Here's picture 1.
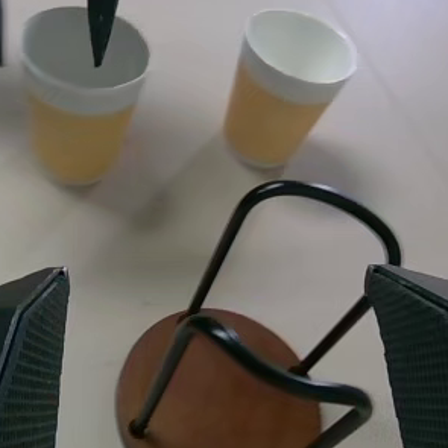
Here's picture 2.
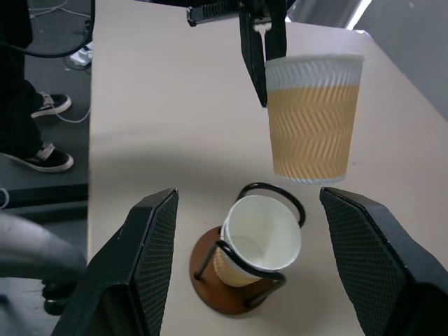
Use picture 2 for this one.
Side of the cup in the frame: right.
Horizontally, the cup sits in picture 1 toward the left.
